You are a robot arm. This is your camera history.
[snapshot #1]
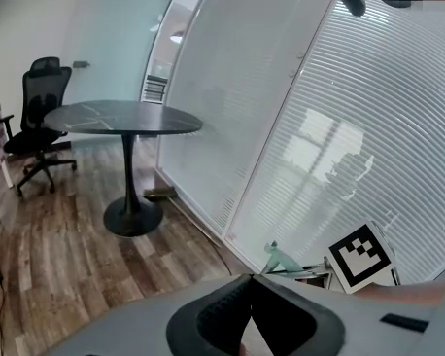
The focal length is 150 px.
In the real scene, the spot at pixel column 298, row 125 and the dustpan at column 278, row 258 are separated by fifty-nine centimetres, point to point.
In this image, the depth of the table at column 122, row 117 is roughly fifty-six centimetres.
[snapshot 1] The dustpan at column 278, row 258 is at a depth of twenty-two centimetres.
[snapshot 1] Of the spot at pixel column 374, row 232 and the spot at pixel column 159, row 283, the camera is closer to the spot at pixel column 374, row 232.
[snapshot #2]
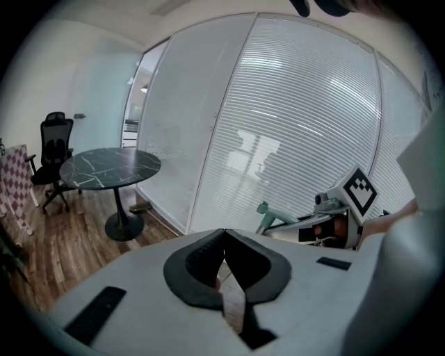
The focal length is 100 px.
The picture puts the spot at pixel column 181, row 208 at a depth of one hundred centimetres.
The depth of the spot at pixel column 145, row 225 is ninety-four centimetres.
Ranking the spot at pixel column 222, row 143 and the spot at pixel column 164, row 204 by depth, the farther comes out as the spot at pixel column 164, row 204.
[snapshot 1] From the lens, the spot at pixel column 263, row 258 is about eighty-one centimetres away.
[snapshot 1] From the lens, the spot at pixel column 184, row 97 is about one hundred thirteen centimetres away.
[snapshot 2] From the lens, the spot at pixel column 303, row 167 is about fifty-four centimetres away.
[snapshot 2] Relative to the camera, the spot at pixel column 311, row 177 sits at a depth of fifty-three centimetres.
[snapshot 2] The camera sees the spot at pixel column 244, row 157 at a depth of sixty-seven centimetres.
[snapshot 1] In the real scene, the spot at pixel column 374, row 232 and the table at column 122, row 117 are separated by seventy-nine centimetres, point to point.
